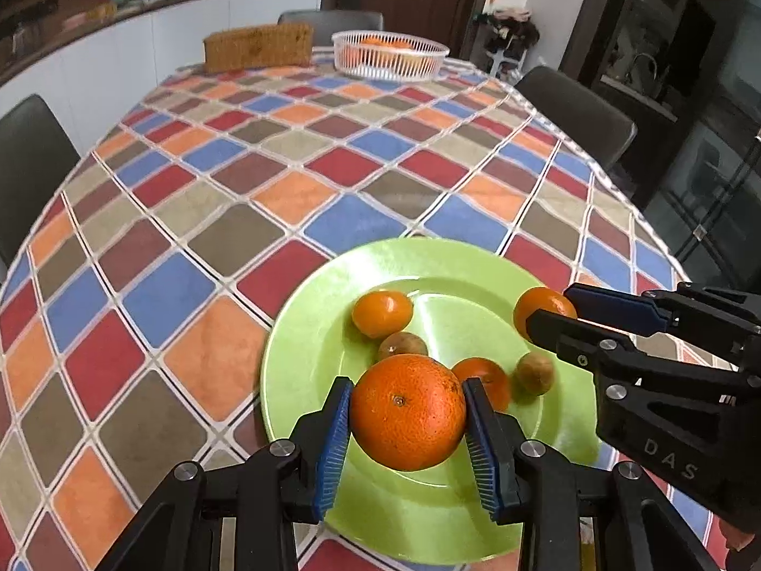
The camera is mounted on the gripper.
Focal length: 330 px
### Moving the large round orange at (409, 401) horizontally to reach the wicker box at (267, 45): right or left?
left

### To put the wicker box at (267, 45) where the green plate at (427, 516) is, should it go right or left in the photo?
right

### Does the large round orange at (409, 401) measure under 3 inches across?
yep

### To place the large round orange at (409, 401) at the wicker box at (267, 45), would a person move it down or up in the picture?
up

